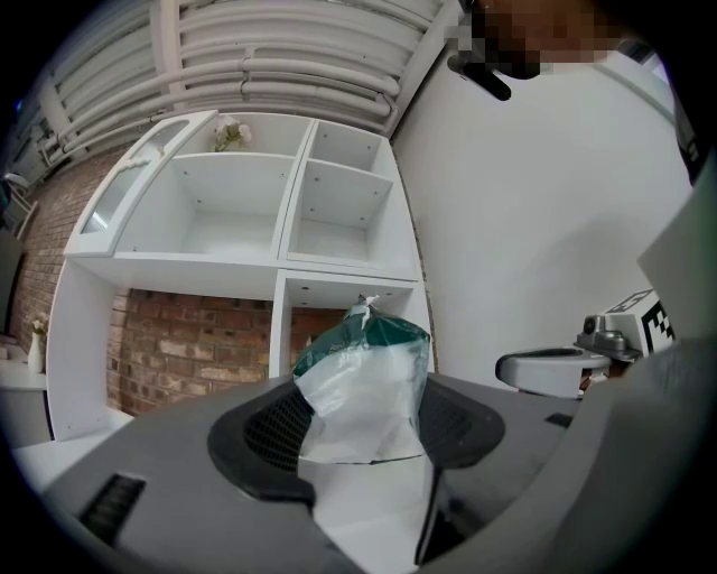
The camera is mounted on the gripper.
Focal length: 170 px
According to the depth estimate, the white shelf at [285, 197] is 327 mm from the camera.
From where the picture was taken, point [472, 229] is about 581 mm away.
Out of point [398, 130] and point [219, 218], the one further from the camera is point [398, 130].
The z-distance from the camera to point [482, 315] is 526 mm.
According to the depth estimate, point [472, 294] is 572 mm from the camera.
